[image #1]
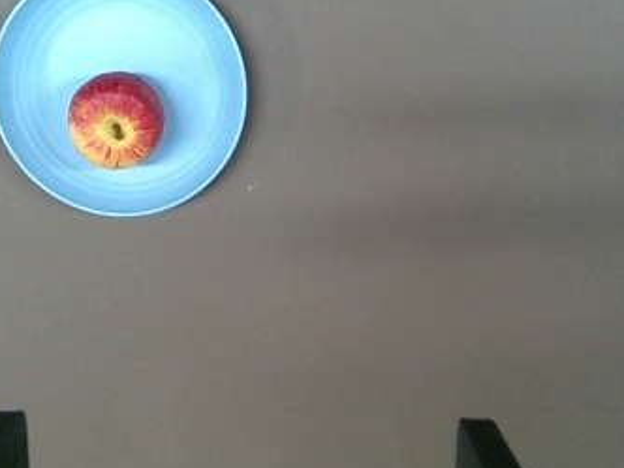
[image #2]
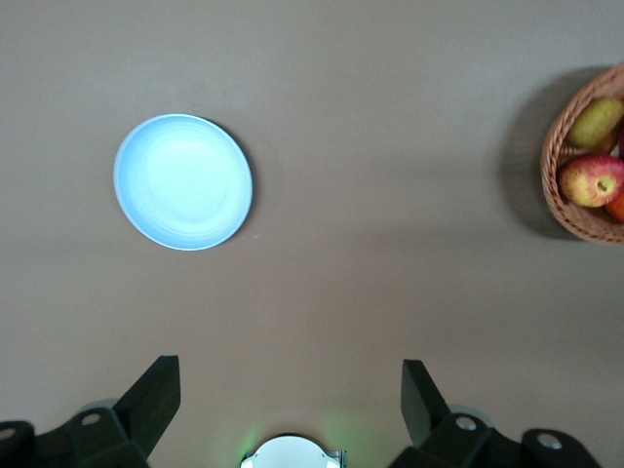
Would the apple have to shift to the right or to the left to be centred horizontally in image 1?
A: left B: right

B

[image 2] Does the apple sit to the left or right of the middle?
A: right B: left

A

